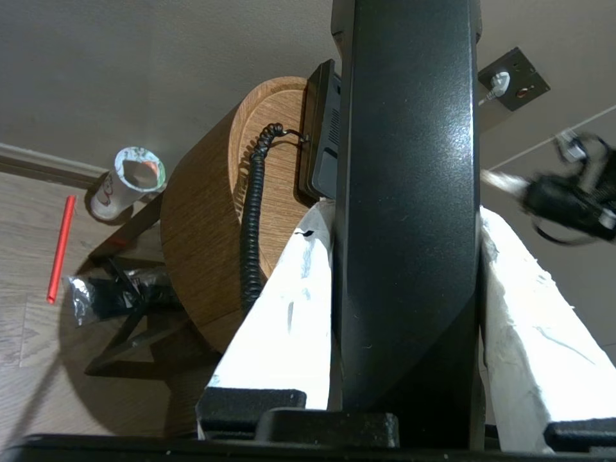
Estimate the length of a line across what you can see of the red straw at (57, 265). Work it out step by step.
True size ≈ 23.3 cm
Edges: (50, 304), (72, 195)
Apparent size = √((72 - 50)² + (304 - 195)²) = 111 px
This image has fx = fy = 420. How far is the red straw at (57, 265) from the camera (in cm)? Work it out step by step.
Distance from the camera = focal length × true size / apparent size = 420 × 23.3 / 111 = 88.2 cm
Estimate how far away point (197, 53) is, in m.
0.624
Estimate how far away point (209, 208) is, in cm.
43.9
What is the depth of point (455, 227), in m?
0.093
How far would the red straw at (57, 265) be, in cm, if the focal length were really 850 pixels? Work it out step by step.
Distance from the camera = focal length × true size / apparent size = 850 × 23.3 / 111 = 178.4 cm
